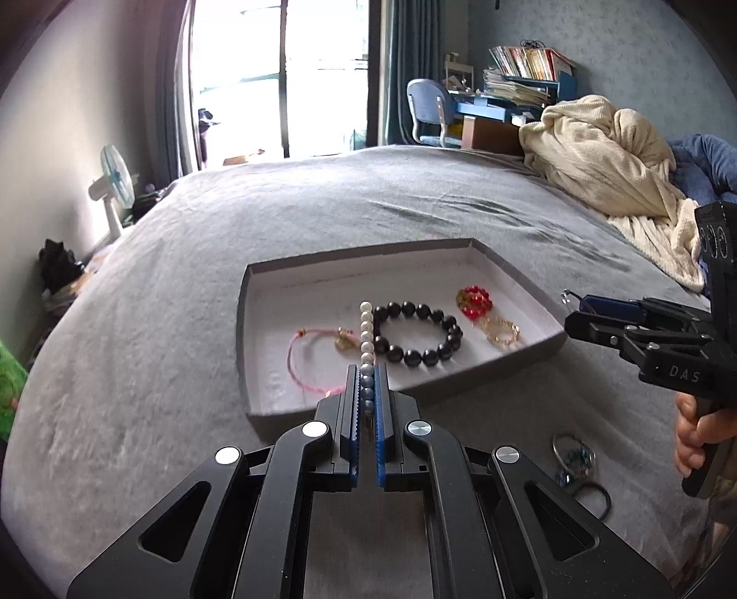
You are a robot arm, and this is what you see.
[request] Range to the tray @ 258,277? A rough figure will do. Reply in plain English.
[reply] Depth: 0.29m.
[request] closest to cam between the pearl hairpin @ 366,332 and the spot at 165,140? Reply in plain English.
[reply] The pearl hairpin @ 366,332 is closest.
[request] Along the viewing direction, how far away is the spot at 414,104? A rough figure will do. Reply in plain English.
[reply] 1.31m from the camera.
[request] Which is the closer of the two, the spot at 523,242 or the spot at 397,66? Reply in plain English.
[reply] That would be the spot at 523,242.
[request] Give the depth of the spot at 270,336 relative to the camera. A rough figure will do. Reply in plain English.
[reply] The spot at 270,336 sits about 0.25m away.
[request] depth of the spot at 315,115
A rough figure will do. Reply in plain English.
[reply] That's 2.19m.
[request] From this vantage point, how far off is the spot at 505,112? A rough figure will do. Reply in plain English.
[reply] Somewhere near 1.14m.
